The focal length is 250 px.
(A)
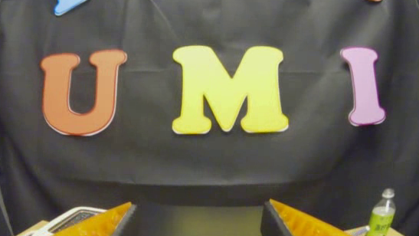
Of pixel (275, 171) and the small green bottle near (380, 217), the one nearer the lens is the small green bottle near (380, 217).
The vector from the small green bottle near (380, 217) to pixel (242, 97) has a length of 54.8 centimetres.
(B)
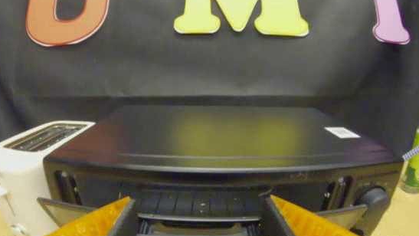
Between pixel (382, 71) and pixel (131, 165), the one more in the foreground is pixel (131, 165).
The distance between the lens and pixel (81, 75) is 57.2 centimetres.
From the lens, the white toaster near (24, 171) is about 22.0 centimetres away.
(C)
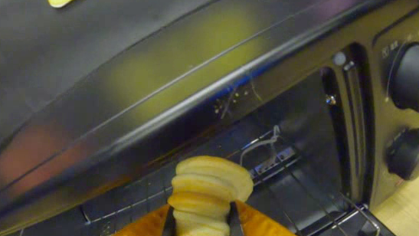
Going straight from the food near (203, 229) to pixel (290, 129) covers 12.9 centimetres.
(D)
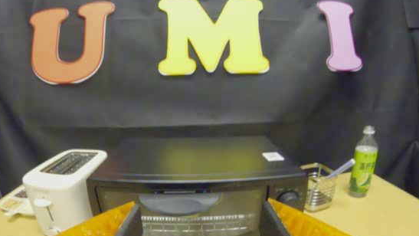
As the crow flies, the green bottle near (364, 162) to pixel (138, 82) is 67.7 centimetres.
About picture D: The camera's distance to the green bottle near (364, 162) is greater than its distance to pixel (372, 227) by 12.0 centimetres.
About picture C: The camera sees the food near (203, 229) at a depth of 11.1 centimetres.
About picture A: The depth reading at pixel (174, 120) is 72.9 centimetres.
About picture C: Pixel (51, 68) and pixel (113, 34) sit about 15.2 centimetres from each other.
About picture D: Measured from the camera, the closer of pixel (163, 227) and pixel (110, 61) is pixel (163, 227).
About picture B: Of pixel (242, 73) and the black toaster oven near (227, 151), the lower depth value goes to the black toaster oven near (227, 151).
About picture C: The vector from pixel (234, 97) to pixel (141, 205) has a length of 23.3 centimetres.
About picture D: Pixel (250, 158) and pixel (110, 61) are 56.0 centimetres apart.
